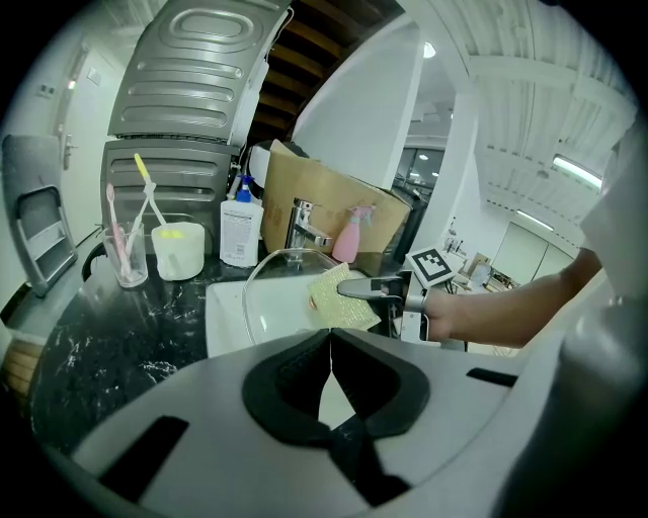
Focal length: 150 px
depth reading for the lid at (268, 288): 327mm
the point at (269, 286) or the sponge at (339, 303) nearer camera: The sponge at (339, 303)
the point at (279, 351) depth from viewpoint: 71mm
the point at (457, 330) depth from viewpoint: 173mm
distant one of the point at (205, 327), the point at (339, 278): The point at (339, 278)
